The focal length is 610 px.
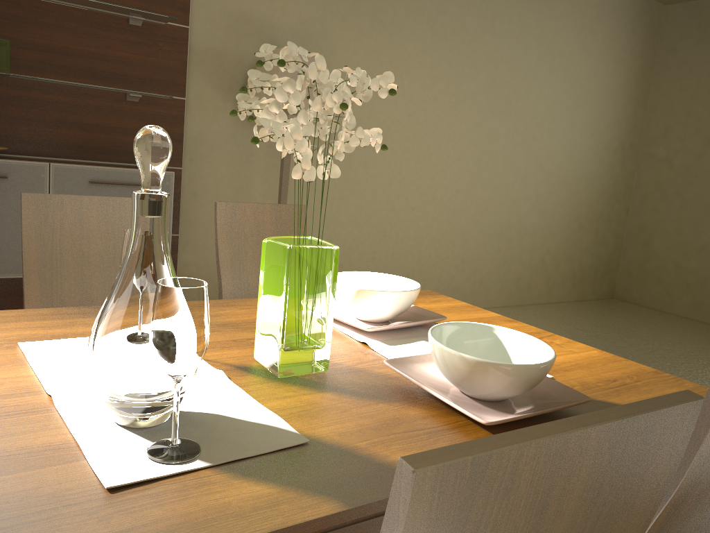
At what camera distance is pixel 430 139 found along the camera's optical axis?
15.7 feet

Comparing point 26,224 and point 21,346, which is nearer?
point 21,346

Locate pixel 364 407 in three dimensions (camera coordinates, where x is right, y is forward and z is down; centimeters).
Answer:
(2, 105, 24)

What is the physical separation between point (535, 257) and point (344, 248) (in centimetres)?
216

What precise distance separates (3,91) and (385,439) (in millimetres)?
3066

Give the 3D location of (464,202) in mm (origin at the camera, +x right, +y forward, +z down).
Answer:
(906, 5104, -532)

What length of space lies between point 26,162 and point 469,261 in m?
3.49

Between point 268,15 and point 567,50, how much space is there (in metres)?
2.91

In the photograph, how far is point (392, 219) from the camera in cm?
472

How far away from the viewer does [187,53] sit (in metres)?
3.58

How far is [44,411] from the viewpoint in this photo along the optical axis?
0.92m

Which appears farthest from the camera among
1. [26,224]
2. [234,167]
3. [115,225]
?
[234,167]

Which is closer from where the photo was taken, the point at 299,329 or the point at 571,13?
the point at 299,329

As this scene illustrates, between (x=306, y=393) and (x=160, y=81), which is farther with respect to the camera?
(x=160, y=81)

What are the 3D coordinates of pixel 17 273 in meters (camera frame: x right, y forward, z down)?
(-1.65, 3.01, 0.03)

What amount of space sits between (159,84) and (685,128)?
196 inches

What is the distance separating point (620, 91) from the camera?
19.6 ft

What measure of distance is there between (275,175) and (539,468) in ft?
12.4

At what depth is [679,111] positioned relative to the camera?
6.00 metres

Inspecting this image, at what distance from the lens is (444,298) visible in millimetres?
1991

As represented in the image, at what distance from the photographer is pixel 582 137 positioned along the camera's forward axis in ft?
19.0

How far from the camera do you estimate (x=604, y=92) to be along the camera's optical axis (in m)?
5.84

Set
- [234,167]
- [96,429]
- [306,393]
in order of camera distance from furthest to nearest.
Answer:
[234,167]
[306,393]
[96,429]
